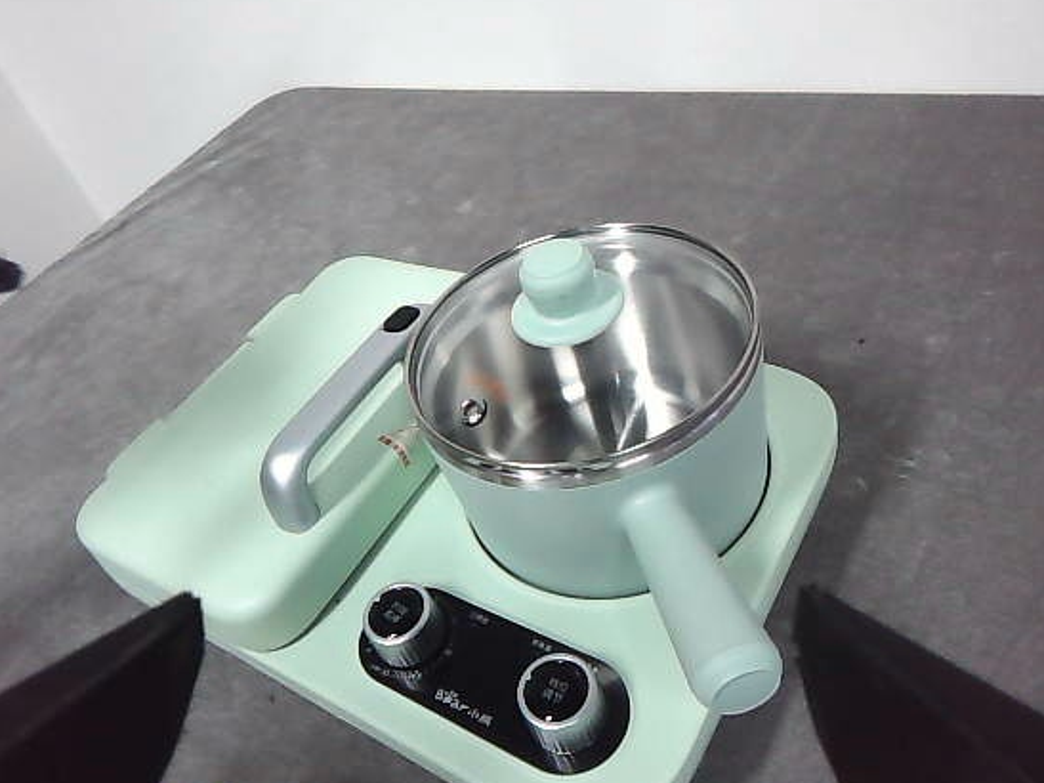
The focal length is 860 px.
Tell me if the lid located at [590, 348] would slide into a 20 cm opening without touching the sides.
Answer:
yes
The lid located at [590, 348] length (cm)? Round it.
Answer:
15 cm
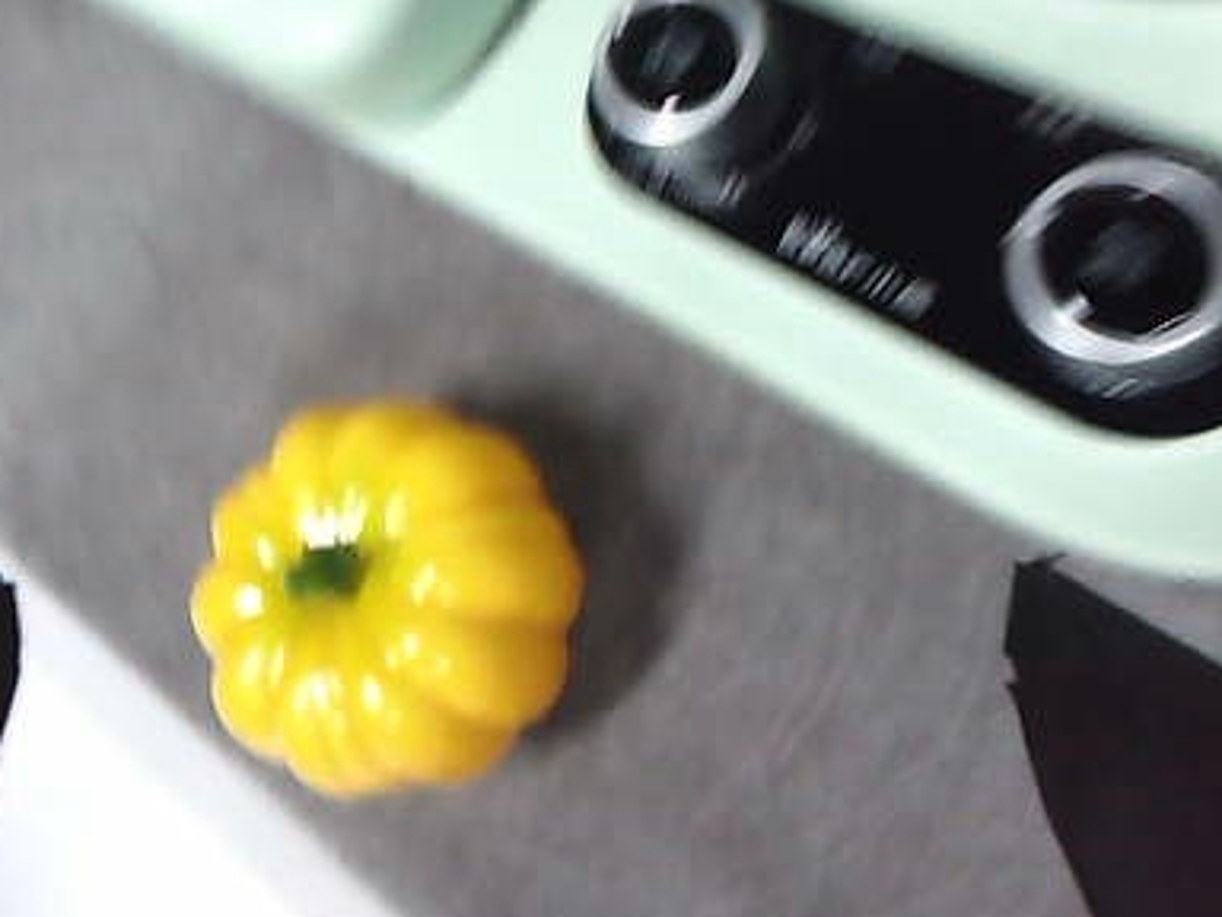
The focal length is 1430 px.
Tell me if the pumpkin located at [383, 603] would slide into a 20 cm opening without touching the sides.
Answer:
yes
